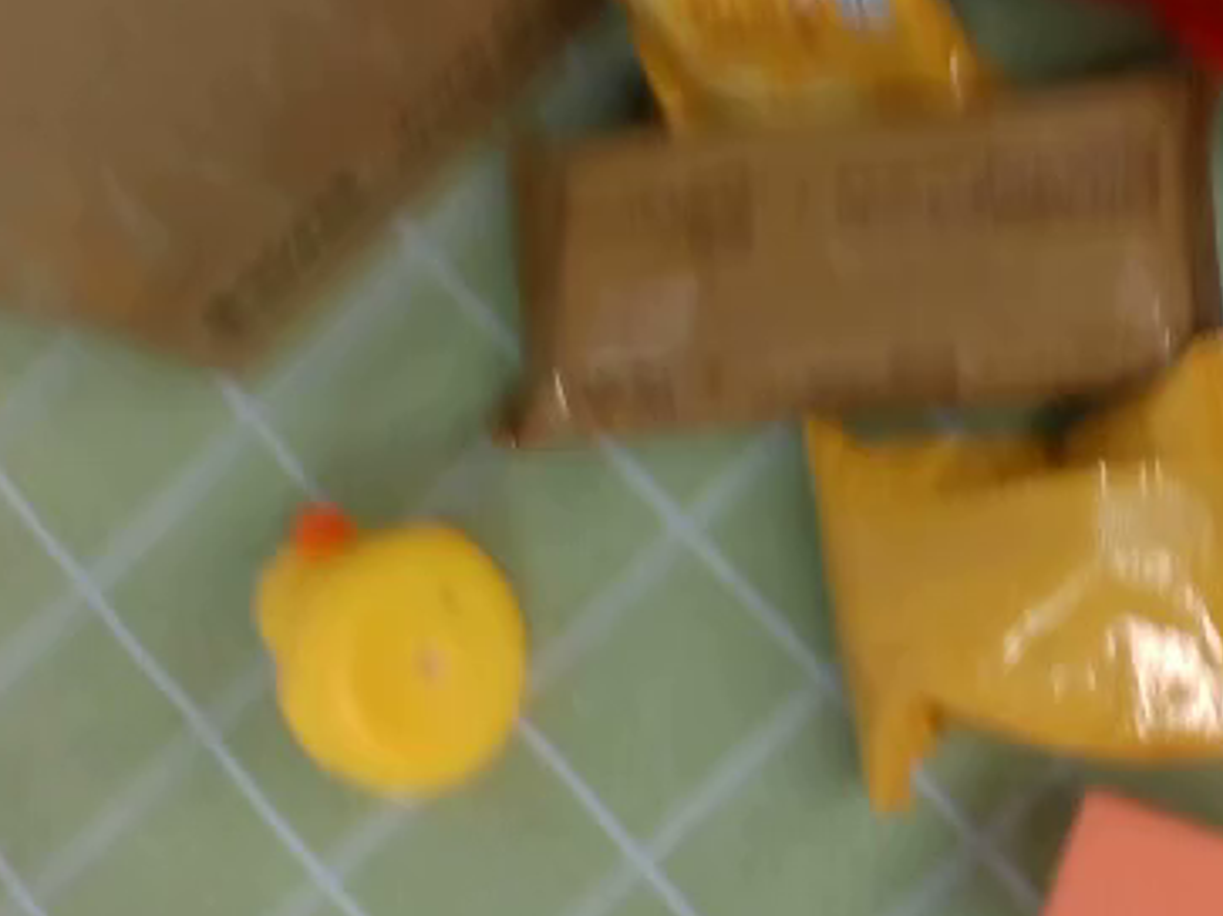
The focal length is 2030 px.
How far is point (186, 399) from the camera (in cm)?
39.8
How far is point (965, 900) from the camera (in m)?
0.352
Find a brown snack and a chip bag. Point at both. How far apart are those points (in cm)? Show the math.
Brown snack: at (1012, 247), depth: about 34.0 cm
Chip bag: at (1096, 594), depth: about 30.9 cm
Difference across the image: about 5.8 cm
Depth difference = 34.0 - 30.9 = 3.1 cm
Straight-line distance = sqrt(difference across the image^2 + depth difference^2) = sqrt(5.8^2 + 3.1^2) = 6.6 cm
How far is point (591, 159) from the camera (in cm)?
35.4
